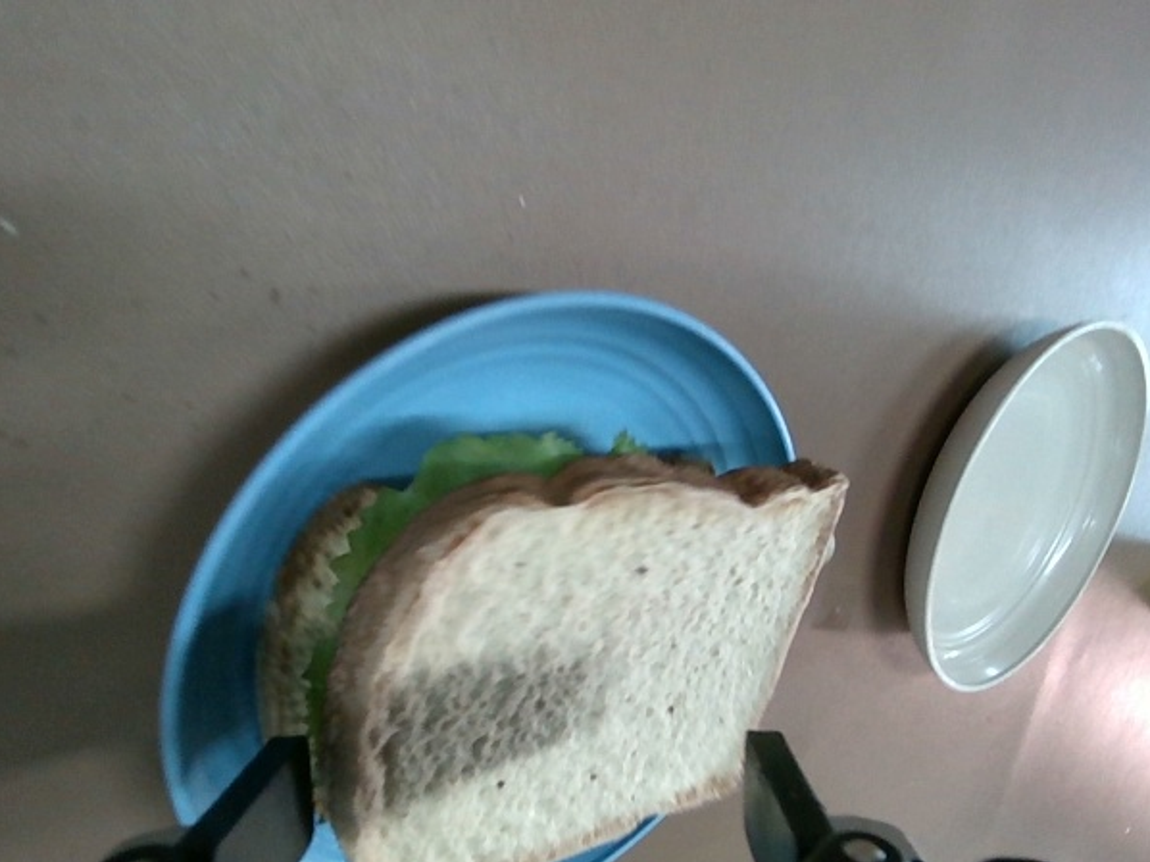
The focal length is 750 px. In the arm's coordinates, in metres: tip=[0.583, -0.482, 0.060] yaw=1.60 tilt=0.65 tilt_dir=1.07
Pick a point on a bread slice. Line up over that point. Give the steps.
Bread slice: pixel (562, 649)
Going straight down, the gripper lands at: (514, 730)
Error right in the image: about 0.014 m
Error up in the image: about 0.017 m
Image right, in the arm's axes = (cos(yaw), sin(yaw)) = (cos(1.60), sin(1.60)) = (-0.029, 1.000)
Image up, in the arm's axes = (-sin(yaw), cos(yaw)) = (-1.000, -0.029)
Move = error right * image right + error up * image up = 0.014 * (-0.029, 1.000) + 0.017 * (-1.000, -0.029) = (-0.017, 0.014) m
New position = tip + move = (0.583, -0.482) + (-0.017, 0.014) = (0.566, -0.468) m
Length of the move = sqrt((-0.017)^2 + 0.014^2) = 0.022 m
Lined up already (within 0.02 m)? 0.022 >= 0.02, so no
